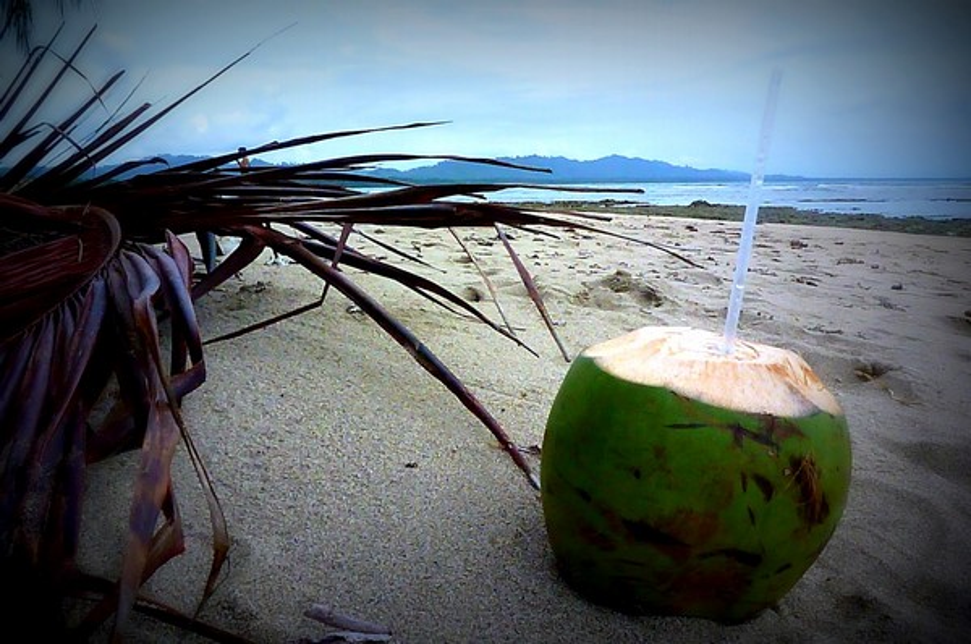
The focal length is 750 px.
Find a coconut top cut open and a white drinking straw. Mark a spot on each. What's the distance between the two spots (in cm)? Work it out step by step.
Coconut top cut open: at (716, 369), depth ≈ 42.5 cm
White drinking straw: at (751, 216), depth ≈ 43.8 cm
Offset in the image plane ≈ 9.2 cm
Depth offset = 43.8 − 42.5 = 1.3 cm
Total distance = √(offset in the image plane² + depth offset²) = √(9.2² + 1.3²) = 9.3 cm
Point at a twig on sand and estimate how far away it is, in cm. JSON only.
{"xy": [348, 625], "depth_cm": 42.6}
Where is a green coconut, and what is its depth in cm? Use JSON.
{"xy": [690, 473], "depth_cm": 39.8}
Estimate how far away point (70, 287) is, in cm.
45.1
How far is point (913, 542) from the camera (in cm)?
54.6
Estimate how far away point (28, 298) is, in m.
0.431
